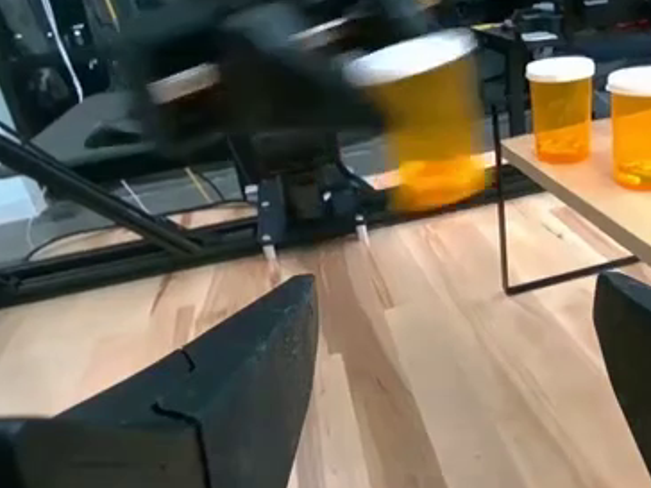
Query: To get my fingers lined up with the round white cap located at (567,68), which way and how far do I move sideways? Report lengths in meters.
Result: right by 0.096
